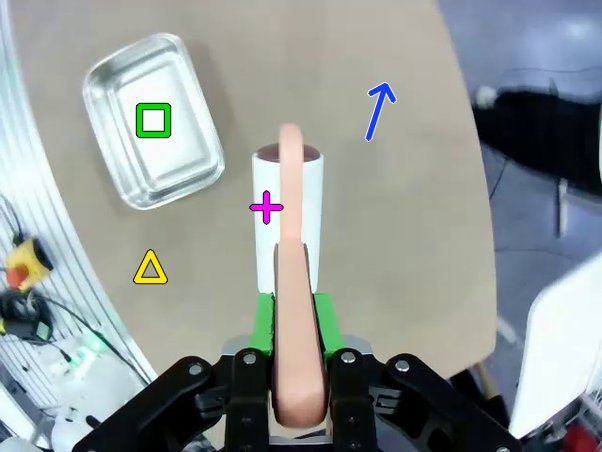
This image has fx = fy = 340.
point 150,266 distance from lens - 443 mm
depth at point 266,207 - 207 mm
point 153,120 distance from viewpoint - 387 mm
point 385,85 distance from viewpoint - 417 mm
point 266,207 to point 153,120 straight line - 274 mm
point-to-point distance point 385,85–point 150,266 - 403 mm
